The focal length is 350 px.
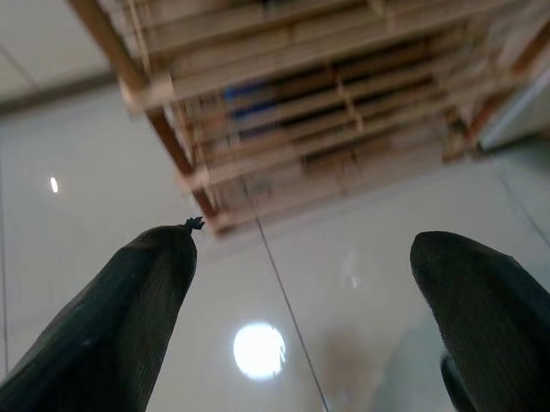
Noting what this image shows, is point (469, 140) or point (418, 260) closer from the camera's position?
point (418, 260)

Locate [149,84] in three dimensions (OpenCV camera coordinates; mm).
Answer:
(-131, -122, 354)

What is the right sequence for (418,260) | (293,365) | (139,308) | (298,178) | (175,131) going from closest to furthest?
(139,308) → (418,260) → (175,131) → (293,365) → (298,178)

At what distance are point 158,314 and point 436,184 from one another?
84.9 cm

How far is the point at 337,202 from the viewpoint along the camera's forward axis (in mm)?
805

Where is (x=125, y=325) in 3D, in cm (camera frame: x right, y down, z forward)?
(-2.7, 2.1, 6.1)

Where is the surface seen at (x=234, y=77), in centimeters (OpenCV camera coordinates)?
(-4.7, -13.6, 37.4)

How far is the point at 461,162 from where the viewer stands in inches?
33.09

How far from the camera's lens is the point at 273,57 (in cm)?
37.3

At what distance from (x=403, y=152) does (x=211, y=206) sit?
1.576ft

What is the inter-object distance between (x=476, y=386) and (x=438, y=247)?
0.03m

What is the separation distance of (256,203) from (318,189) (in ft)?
0.49

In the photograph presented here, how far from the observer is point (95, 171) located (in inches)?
33.61

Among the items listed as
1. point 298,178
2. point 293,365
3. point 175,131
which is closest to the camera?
point 175,131

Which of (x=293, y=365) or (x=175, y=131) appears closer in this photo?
(x=175, y=131)

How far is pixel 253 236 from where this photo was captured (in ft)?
2.54

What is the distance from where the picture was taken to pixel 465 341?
0.252 ft

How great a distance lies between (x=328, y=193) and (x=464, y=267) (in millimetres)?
742

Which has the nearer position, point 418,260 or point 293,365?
point 418,260

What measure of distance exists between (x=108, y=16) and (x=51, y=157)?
2.376ft

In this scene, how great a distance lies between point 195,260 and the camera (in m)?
0.10

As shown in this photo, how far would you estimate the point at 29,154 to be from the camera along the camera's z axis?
2.896 feet

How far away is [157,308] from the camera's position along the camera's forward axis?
0.07m
